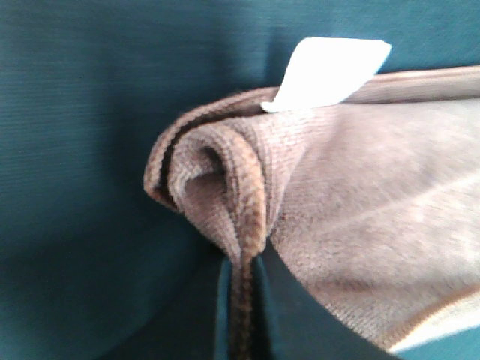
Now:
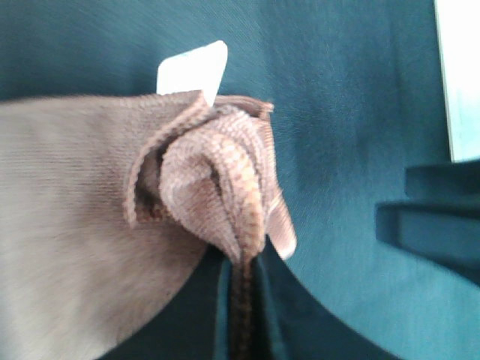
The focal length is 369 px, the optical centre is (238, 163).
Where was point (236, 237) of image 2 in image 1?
moved
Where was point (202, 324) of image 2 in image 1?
on the gripper
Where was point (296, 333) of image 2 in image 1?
on the gripper
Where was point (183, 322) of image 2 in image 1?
on the gripper
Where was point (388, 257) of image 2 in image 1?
out of view
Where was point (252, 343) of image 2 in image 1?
on the gripper
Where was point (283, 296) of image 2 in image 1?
on the gripper
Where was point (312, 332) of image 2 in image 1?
on the gripper
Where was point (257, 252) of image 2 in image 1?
on the gripper
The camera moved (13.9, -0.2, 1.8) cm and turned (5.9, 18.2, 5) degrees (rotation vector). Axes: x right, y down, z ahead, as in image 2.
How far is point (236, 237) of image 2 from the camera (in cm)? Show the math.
In image 1: it moved, so can't triangulate
Estimated depth ≈ 10.4 cm
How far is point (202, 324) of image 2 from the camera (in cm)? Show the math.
In image 1: it moves with the camera, so can't triangulate
Estimated depth ≈ 7.0 cm
